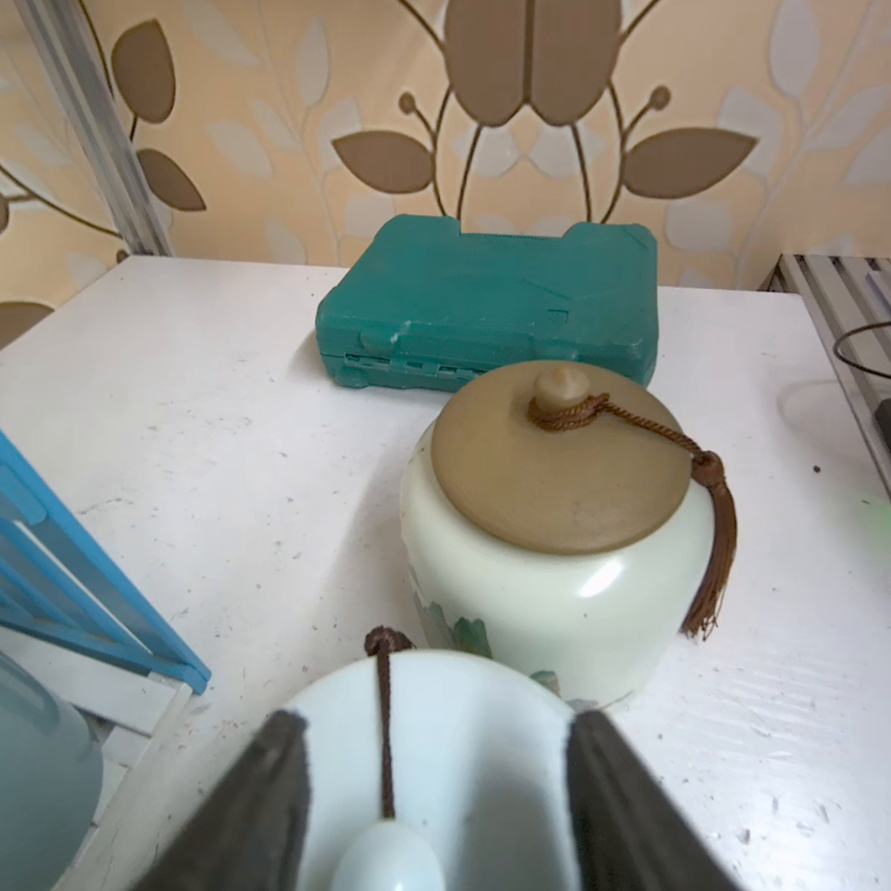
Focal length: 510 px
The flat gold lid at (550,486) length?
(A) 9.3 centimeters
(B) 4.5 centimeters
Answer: A
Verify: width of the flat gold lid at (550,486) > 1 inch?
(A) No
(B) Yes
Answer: B
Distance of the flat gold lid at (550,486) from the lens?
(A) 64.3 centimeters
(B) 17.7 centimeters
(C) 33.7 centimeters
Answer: B
